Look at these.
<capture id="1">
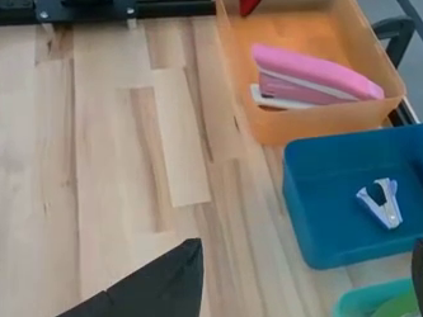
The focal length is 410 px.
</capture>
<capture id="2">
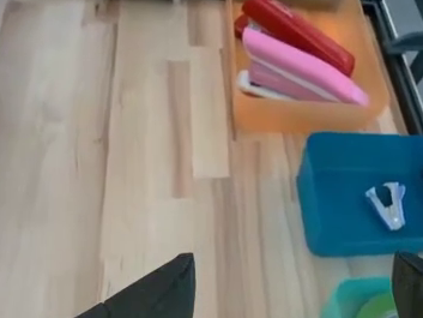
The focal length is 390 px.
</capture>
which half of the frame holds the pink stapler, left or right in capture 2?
Right.

